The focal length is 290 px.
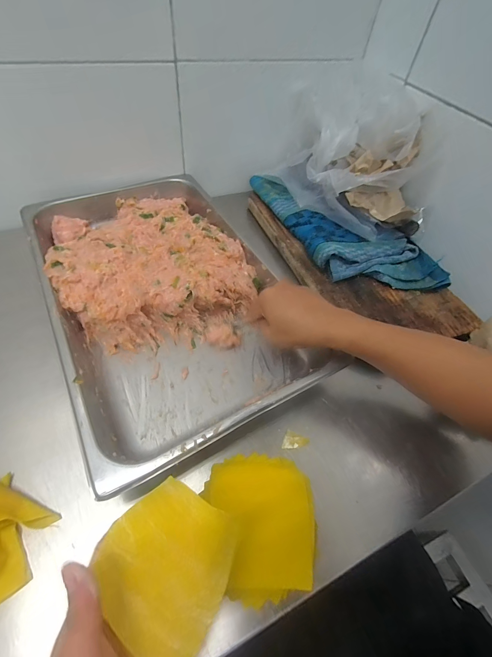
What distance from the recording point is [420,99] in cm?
49.9

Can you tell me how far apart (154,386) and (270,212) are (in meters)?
0.41

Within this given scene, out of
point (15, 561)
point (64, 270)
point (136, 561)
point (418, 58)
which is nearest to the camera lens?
point (136, 561)

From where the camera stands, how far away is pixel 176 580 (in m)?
0.20

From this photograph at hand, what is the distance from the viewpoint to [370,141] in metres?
0.53

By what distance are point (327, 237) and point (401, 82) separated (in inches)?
13.38

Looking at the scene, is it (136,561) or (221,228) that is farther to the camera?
(221,228)

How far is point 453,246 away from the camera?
0.59 metres

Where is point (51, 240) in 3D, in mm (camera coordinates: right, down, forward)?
(-353, -160, 532)

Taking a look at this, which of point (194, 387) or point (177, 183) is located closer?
point (194, 387)

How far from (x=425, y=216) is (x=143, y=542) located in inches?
26.32

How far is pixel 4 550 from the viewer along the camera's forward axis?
277 millimetres

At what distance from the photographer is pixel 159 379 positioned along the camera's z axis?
401 mm

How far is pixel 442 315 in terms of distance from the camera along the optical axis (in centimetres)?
47.1

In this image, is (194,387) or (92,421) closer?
(92,421)

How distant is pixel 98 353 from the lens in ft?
1.35

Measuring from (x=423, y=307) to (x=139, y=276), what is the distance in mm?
449

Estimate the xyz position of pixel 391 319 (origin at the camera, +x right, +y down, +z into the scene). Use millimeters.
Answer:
(226, -14, 456)

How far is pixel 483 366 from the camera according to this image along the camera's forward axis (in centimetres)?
27.7

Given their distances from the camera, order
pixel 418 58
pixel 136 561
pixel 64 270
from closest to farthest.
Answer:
pixel 136 561
pixel 64 270
pixel 418 58

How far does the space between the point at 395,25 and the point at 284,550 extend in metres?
0.83

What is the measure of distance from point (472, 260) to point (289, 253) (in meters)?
0.36

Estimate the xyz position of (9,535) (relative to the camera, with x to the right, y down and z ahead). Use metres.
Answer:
(-0.230, 0.200, 0.285)
